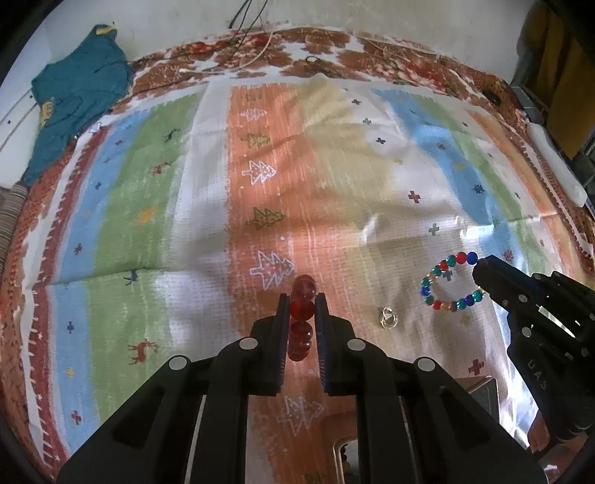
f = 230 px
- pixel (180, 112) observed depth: 32.8cm
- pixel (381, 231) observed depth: 23.6cm
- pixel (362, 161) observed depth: 28.6cm
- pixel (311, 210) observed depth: 24.8cm
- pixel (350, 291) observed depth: 21.2cm
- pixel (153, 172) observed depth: 25.9cm
